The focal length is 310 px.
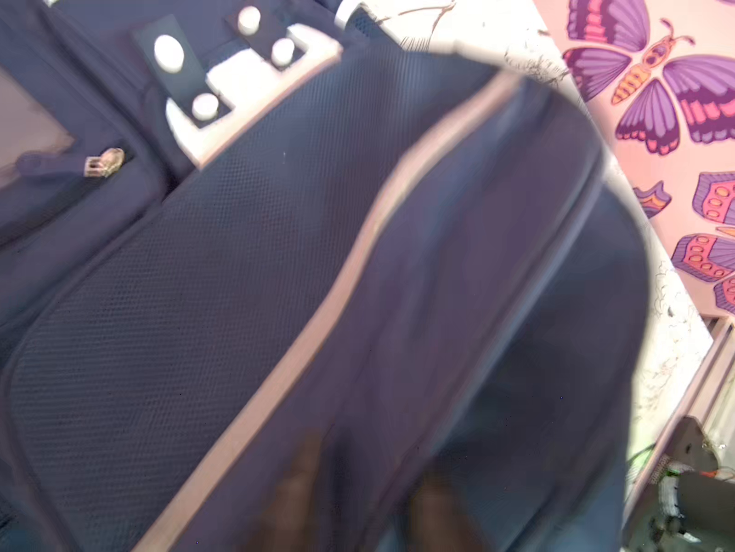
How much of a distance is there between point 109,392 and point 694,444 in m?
0.607

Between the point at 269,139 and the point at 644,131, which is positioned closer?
the point at 269,139

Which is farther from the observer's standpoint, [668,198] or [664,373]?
[668,198]

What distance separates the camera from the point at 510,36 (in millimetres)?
435

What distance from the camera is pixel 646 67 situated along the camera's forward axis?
45.6cm

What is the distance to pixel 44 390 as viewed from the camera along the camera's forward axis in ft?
0.385

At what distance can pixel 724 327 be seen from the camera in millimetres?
503

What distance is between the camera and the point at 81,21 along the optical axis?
14.7cm

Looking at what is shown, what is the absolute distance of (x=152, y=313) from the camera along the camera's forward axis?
128mm

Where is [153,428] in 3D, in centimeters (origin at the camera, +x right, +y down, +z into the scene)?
(-8.3, 5.5, 12.0)

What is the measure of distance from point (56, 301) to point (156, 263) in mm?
40

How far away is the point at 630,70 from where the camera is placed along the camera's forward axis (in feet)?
1.546

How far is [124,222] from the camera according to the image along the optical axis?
13.7cm

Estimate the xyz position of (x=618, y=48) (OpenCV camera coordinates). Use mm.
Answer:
(379, -322, 469)

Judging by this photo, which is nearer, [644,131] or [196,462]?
[196,462]

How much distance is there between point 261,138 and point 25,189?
0.104m

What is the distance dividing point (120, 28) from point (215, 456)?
196mm

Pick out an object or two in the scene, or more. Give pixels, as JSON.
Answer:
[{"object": "mesh panel", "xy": [177, 296]}]
